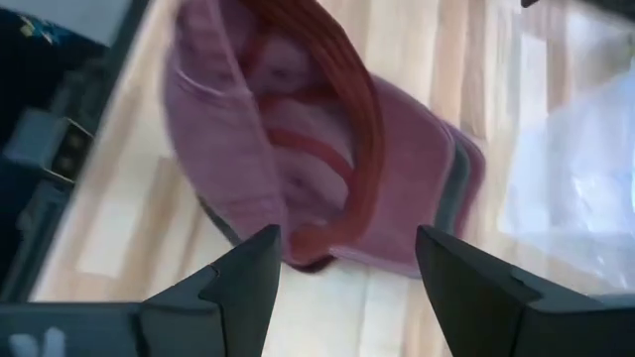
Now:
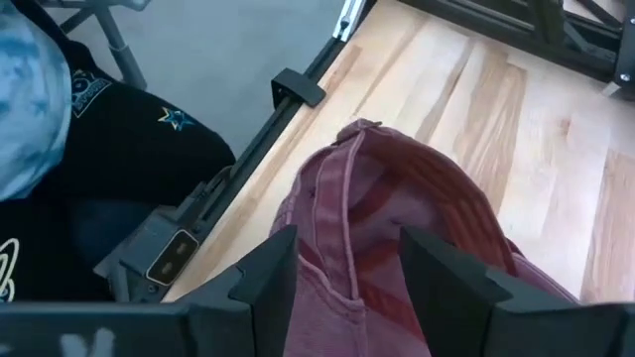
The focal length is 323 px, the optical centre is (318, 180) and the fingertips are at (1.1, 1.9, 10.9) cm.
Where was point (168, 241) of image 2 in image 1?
[58, 133]
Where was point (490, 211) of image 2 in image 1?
[350, 43]
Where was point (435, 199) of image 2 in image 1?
[305, 41]
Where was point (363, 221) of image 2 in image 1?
[250, 74]
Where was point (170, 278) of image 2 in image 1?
[73, 175]
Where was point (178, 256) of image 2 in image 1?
[75, 151]
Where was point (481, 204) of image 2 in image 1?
[342, 38]
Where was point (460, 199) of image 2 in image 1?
[326, 37]
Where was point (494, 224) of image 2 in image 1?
[355, 55]
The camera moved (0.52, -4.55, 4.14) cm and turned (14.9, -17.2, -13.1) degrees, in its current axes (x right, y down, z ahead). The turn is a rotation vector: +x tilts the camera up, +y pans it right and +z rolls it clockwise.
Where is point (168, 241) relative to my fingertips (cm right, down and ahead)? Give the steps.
Match in image 1: (58, 133)
Lens distortion: small
With the camera's turn undone = (58, 133) rotated by (-14.9, 17.2, 13.1) degrees = (198, 180)
Disparity in y = 180 - 241 = -61 px
Pixels from centre = 180 - 180 = 0 px
Depth = (focal length × move down - pixels from centre × move ahead) / disparity = (323 × (-4.55) - 0 × 4.14) / (-61) = (-1469.65 - 0) / (-61) = -1469.65 / (-61) = 24.1 cm
Right of the camera = (x - centre x) × depth / focal length = (168 - 318) × 24.1 / 323 = -11.2 cm
Down from the camera = (y - centre y) × depth / focal length = (241 - 180) × 24.1 / 323 = 4.6 cm
Offset = (right, down, depth) - fingertips = (-11.2, 4.6, 24.1) - (1.1, 1.9, 10.9) = (-12.3, 2.7, 13.2) cm
Would the fingertips close on that exact spot? no
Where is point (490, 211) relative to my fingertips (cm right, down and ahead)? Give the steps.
Match in image 1: (350, 43)
Lens distortion: small
With the camera's turn undone = (350, 43) rotated by (-14.9, 17.2, 13.1) degrees = (470, 148)
Disparity in y = 148 - 211 = -63 px
Pixels from centre = 148 - 180 = -32 px
Depth = (focal length × move down - pixels from centre × move ahead) / disparity = (323 × (-4.55) - (-32) × 4.14) / (-63) = (-1469.65 - (-132.48)) / (-63) = -1337.17 / (-63) = 21.2 cm
Right of the camera ≈ 11.4 cm
Down from the camera ≈ 2.1 cm
Offset = (right, down, depth) - fingertips = (11.4, 2.1, 21.2) - (1.1, 1.9, 10.9) = (10.3, 0.2, 10.3) cm
Would the fingertips close on that exact spot? no
